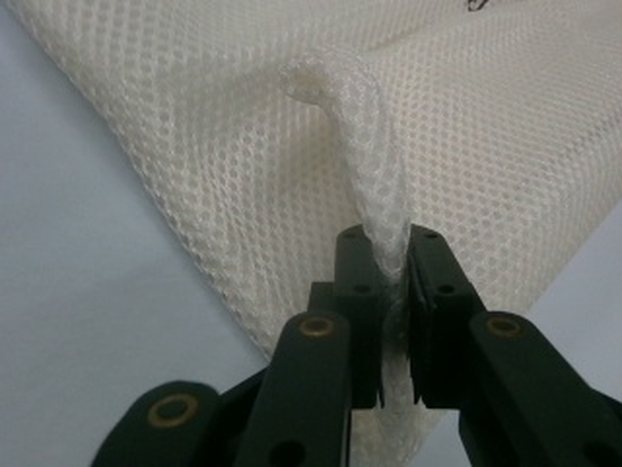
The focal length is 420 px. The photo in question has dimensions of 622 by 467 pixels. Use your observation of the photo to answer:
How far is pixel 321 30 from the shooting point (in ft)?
0.608

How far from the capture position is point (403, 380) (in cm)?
9.6

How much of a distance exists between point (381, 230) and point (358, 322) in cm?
2.7

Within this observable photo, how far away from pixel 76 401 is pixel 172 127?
0.077 m

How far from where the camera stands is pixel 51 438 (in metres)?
0.110

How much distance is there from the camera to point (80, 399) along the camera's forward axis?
115 millimetres

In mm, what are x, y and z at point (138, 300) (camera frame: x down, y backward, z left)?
(19, -125, 49)

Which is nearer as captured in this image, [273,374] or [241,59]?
[273,374]

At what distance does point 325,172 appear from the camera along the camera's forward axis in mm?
142

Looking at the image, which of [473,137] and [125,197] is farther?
[473,137]

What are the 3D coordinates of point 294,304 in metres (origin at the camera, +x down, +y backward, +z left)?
(0.019, -0.116, 0.004)

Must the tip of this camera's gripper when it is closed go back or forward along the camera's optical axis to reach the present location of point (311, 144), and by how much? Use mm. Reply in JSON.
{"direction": "forward", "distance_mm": 32}

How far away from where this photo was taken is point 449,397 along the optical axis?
0.251ft

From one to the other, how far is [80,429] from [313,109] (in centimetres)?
11.8

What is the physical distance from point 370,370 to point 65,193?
0.337 ft

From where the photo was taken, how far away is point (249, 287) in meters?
0.110

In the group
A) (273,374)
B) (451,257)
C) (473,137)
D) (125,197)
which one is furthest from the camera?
(473,137)

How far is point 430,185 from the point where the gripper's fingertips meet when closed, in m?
0.058

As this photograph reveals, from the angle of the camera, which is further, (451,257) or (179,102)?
(179,102)

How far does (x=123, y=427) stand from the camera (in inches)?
2.17

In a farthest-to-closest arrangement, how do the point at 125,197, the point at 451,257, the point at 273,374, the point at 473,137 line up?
the point at 473,137 → the point at 125,197 → the point at 451,257 → the point at 273,374

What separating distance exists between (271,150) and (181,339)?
0.064 metres

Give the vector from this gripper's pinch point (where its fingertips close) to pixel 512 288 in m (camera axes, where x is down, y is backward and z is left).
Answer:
(0.013, -0.039, -0.056)

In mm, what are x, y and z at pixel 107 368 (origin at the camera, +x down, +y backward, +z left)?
(37, -118, 55)

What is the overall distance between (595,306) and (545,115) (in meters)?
0.093

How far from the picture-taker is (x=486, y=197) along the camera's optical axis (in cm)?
15.9

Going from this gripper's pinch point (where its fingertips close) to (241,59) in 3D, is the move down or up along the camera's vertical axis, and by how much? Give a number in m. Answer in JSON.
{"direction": "up", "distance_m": 0.067}
